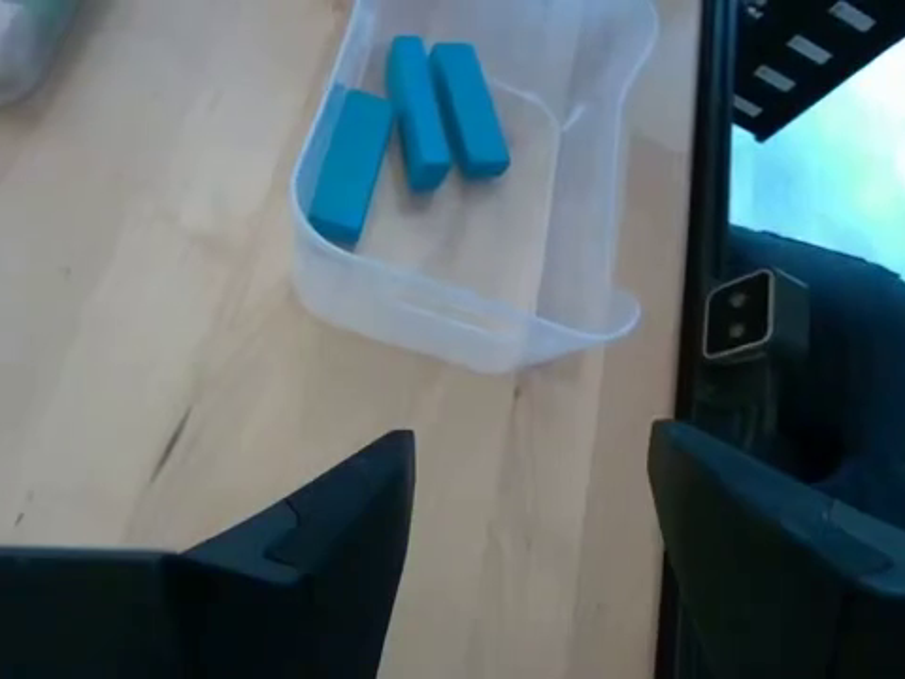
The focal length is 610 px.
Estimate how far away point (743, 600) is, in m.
0.07
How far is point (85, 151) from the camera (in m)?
0.26
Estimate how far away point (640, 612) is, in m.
0.29
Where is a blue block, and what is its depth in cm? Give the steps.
Pixel: (468, 106)
Edge pixels: (447, 43), (489, 178)
Size in pixels = √((489 - 447)² + (178 - 43)²) = 141 px
Physical size ≈ 7.8 cm
Depth = focal length · physical size / size in pixels = 610 · 7.8 / 141 = 33.7 cm
